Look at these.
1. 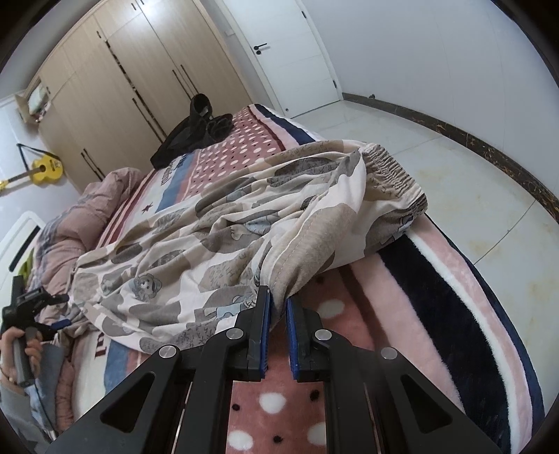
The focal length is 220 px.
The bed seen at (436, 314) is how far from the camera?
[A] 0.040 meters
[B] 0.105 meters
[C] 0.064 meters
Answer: B
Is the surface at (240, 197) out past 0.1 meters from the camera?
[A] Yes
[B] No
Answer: A
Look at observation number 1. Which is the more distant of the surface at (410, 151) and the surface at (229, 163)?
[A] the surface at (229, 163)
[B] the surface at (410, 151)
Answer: B
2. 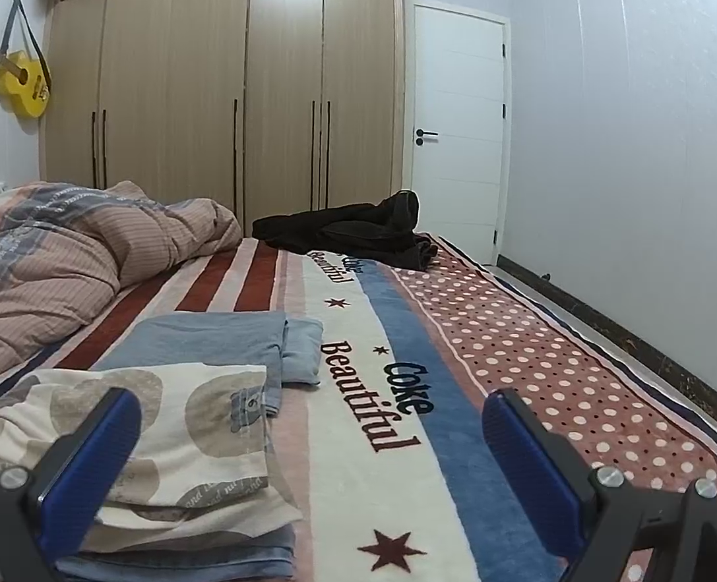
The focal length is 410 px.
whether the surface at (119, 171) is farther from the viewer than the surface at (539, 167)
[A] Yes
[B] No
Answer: B
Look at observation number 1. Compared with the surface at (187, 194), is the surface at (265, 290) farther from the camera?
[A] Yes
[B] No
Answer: B
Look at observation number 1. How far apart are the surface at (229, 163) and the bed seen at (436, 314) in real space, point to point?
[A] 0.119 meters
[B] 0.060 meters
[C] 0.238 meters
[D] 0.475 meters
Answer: D
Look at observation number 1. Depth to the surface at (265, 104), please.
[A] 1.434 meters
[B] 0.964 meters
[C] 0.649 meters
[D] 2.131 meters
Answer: D
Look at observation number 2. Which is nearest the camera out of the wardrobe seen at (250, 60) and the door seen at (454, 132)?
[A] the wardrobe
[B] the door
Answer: A
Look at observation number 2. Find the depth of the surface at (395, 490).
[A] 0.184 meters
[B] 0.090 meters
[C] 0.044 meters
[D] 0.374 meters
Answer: D
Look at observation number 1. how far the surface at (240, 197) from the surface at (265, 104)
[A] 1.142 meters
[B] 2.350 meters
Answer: B
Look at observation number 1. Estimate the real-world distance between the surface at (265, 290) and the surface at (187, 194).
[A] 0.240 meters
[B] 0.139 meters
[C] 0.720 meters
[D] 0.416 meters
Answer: D
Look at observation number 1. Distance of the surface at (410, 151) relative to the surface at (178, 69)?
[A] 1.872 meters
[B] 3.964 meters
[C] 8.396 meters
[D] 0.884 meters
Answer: A
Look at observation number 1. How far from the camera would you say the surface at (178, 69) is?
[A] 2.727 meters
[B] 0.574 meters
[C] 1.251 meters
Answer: C
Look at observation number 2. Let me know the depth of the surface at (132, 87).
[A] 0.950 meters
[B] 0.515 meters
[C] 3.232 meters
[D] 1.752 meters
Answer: D
